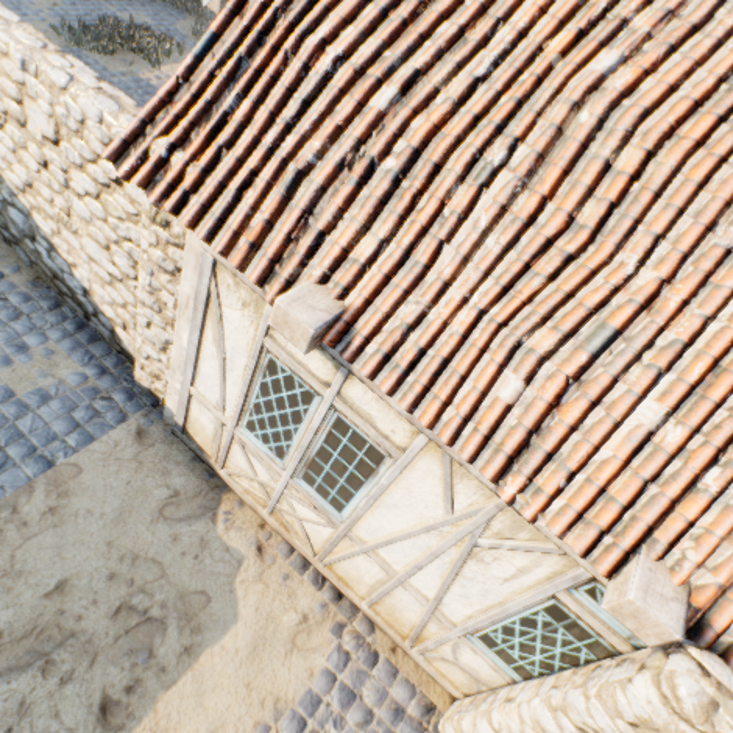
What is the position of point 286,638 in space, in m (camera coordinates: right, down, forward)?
(-0.84, 2.84, 5.00)

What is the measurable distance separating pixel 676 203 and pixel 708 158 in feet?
1.22

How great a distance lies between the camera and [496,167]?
12.2 feet

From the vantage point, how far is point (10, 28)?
16.0ft

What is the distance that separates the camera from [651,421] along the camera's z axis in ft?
11.0

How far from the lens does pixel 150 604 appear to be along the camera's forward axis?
4723 millimetres

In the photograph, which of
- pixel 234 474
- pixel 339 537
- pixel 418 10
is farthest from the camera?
pixel 234 474

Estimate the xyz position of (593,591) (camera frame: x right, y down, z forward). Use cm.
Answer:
(161, 161, 353)

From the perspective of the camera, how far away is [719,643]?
321 centimetres

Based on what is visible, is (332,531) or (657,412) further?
(332,531)

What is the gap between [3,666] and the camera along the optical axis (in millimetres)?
3998

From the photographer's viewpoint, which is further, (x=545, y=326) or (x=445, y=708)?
(x=445, y=708)

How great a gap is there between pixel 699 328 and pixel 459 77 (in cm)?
247

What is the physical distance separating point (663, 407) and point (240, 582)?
4298 mm

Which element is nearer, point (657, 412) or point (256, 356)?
point (657, 412)

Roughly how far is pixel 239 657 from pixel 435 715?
2.17m

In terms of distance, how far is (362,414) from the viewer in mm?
3989

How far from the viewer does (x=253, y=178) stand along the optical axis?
3.95 metres

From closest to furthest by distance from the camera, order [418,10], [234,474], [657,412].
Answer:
[657,412] < [418,10] < [234,474]

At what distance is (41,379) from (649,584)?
6385 millimetres

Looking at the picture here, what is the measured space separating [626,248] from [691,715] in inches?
116

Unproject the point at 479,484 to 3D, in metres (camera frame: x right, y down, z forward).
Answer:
(0.82, 0.87, 3.65)

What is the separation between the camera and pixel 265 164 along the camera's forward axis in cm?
396
